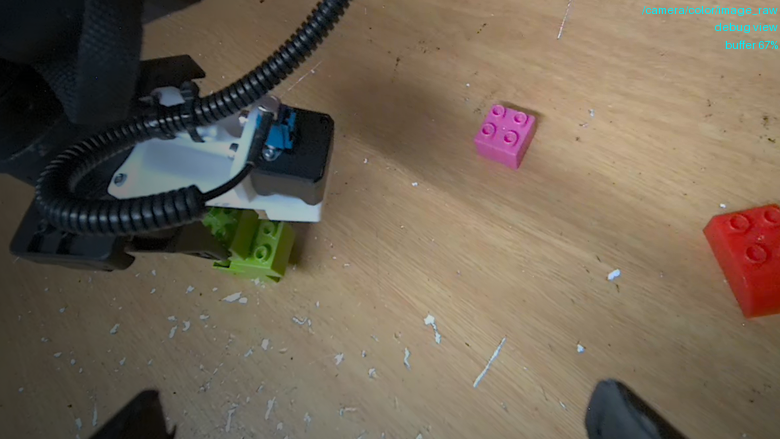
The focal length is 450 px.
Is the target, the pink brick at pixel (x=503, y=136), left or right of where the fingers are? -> right
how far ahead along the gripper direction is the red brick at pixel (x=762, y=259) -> 4.6 in
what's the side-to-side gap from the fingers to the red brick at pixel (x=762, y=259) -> right by 7.7 in
